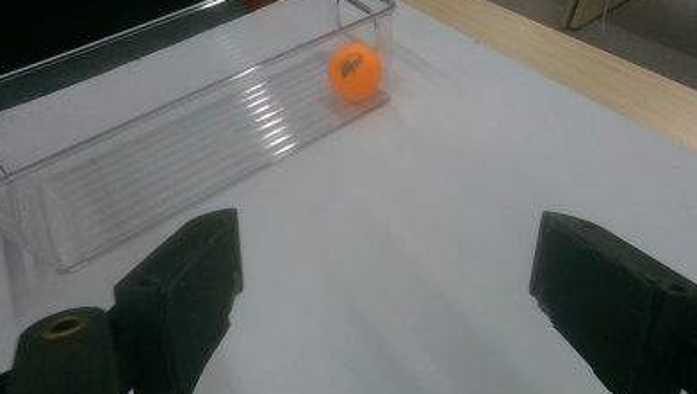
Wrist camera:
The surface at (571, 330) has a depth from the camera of 8 cm.
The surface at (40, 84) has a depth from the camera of 24 cm.
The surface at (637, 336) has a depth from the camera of 7 cm.
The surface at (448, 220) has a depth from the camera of 23 cm.
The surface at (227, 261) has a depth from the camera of 8 cm.
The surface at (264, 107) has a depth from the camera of 31 cm.
